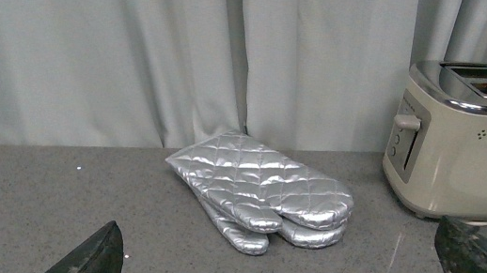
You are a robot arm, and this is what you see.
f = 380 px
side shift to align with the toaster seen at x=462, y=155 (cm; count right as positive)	27
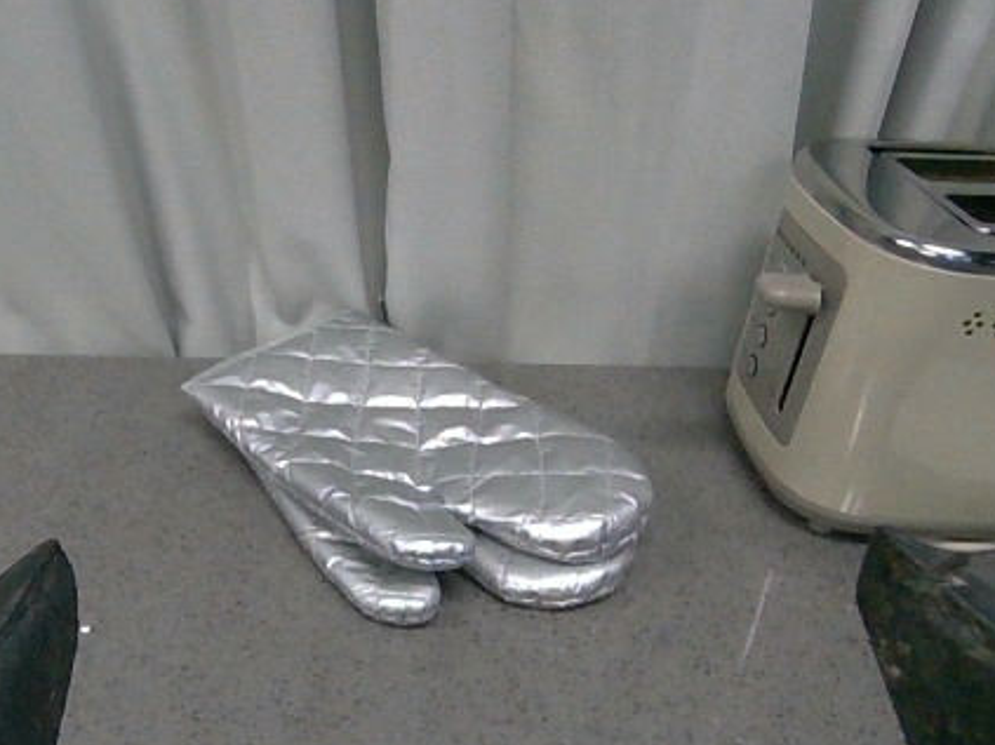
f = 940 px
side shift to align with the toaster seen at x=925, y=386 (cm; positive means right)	27
